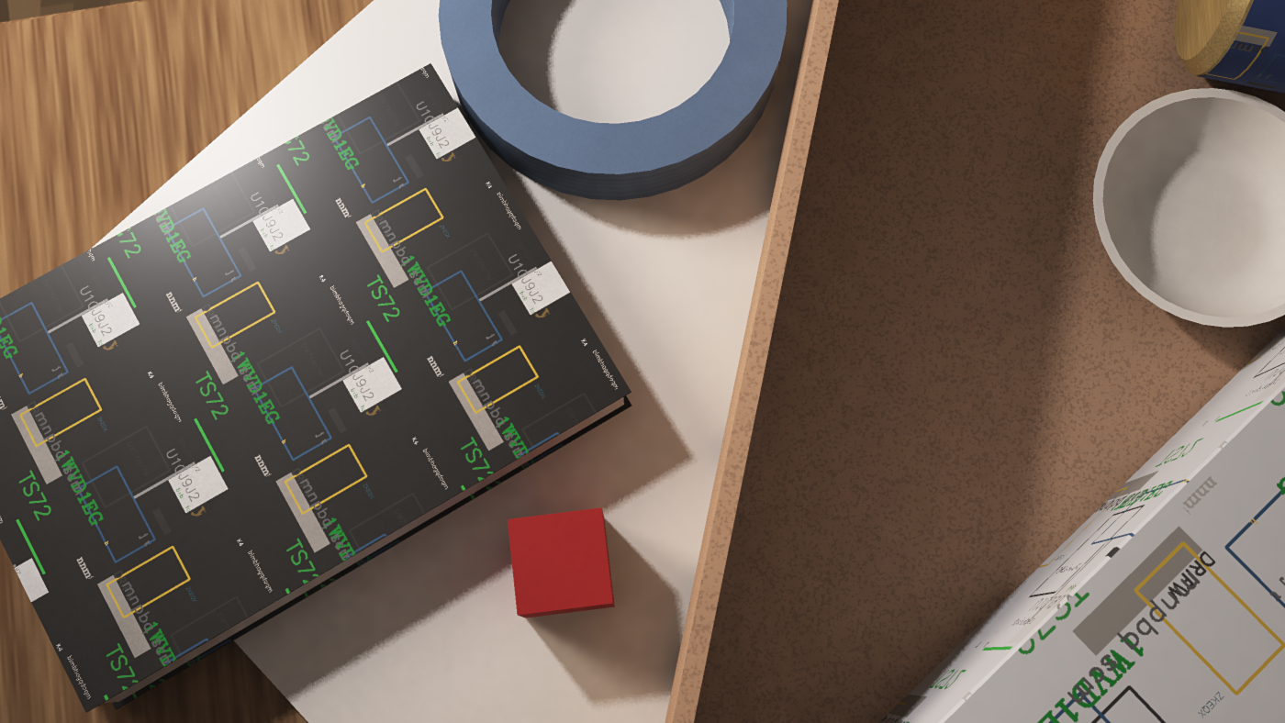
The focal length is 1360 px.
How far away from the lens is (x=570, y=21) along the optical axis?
450 millimetres

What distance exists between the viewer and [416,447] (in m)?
0.397

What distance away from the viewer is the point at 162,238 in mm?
410

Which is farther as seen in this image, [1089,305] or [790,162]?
[1089,305]

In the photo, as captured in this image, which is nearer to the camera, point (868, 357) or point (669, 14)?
point (868, 357)

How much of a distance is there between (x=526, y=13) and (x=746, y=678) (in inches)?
8.87

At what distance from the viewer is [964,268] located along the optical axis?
0.429m

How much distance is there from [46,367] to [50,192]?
7.0 centimetres

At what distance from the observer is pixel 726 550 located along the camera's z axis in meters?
0.338

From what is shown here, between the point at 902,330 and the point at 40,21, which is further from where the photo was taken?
the point at 40,21

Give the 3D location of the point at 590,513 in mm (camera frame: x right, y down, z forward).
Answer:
(-15, 43, 388)

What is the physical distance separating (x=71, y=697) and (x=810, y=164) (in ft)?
0.916

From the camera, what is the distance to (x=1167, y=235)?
0.427 meters

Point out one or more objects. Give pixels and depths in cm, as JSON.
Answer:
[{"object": "book", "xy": [279, 386], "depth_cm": 40.1}]

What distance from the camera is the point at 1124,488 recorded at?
0.405 metres

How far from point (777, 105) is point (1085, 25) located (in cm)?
10.5

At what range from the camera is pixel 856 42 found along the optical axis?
44.5cm

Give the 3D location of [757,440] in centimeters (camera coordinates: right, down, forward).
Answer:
(3.5, 2.4, 41.7)
